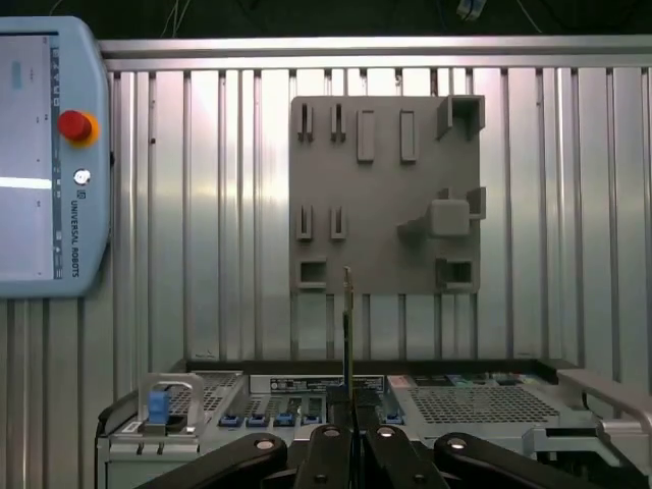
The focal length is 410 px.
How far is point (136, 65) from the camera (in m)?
0.45
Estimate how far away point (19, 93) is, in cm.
42.3
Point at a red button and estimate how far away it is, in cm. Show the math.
Pixel: (73, 124)
Endpoints: (74, 110), (74, 141)
Size in the image = 141 − 110 = 31 px
True size ≈ 3.1 cm
Distance = focal length × true size / size in the image = 410 × 3.1 / 31 = 41.0 cm
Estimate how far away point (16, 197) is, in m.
0.42
